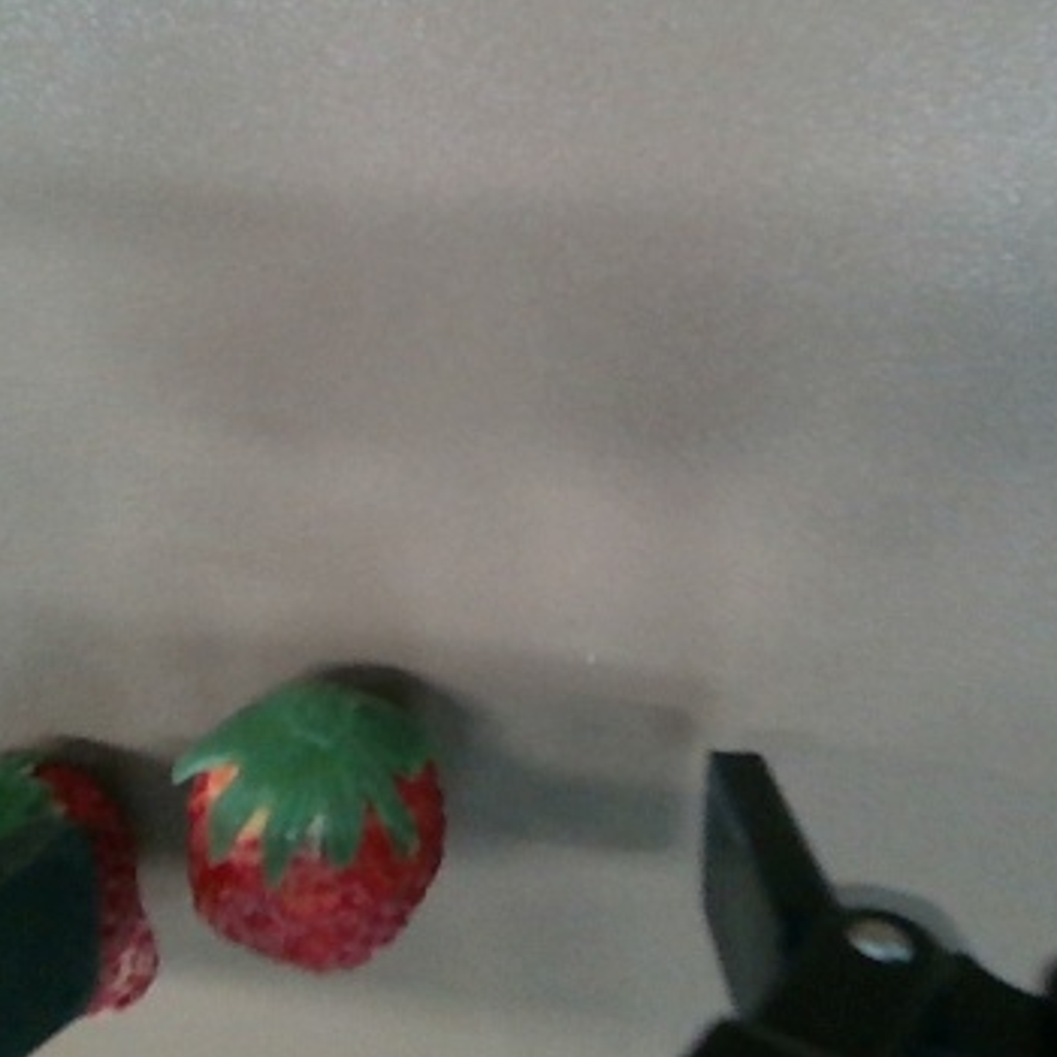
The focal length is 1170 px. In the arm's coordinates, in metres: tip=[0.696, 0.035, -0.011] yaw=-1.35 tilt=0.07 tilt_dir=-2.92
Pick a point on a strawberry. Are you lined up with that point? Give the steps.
Strawberry: pixel (315, 822)
Going straight down, the gripper lands at: (404, 786)
Gap right in the image ≈ -0.008 m
Gap up in the image ≈ 0.014 m (as if seen from straight overhead; perspective puts the point's pixel below the landing spot)
Image right, in the arm's axes = (cos(yaw), sin(yaw)) = (cos(-1.35), sin(-1.35)) = (0.219, -0.976)
Image up, in the arm's axes = (-sin(yaw), cos(yaw)) = (0.976, 0.219)
Move = gap right * image right + gap up * image up = -0.008 * (0.219, -0.976) + 0.014 * (0.976, 0.219) = (0.012, 0.011) m
Goal = tip + move = (0.696, 0.035) + (0.012, 0.011) = (0.708, 0.046) m
Length of the move = sqrt(0.012^2 + 0.011^2) = 0.016 m
Lined up (within 0.02 m)? 0.016 < 0.02, so yes
